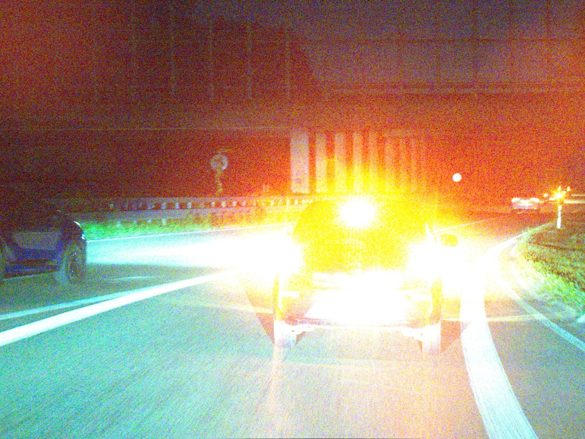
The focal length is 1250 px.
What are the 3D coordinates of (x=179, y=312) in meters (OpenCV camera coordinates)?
(-1.45, 1.20, 16.14)

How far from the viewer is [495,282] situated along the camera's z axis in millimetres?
23334

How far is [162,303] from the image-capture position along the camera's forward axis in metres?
17.3

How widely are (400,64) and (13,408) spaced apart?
58467mm

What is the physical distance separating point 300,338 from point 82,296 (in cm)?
807

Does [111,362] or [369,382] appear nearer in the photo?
[369,382]

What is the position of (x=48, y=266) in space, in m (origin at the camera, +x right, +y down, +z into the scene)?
(-3.52, 0.67, 18.14)

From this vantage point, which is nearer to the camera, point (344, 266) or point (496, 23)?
point (344, 266)

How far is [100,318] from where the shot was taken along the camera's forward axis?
1522cm

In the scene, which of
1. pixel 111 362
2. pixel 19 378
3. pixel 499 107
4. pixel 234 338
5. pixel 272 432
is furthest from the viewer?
pixel 499 107

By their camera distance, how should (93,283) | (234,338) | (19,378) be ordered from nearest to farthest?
1. (19,378)
2. (234,338)
3. (93,283)

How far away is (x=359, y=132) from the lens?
259 ft

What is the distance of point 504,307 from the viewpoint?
59.8 ft

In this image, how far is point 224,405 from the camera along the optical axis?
928 cm

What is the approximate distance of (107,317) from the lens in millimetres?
15338

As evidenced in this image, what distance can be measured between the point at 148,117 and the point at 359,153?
59.9ft

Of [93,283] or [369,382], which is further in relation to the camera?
[93,283]

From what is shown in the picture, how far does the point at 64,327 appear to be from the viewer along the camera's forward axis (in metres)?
14.1

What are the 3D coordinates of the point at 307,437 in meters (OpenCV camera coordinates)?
(0.10, 1.42, 8.21)

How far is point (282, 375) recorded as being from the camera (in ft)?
35.4

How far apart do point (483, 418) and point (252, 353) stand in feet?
11.8

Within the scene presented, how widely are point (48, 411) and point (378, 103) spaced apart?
189ft

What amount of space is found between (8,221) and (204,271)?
7.47 m
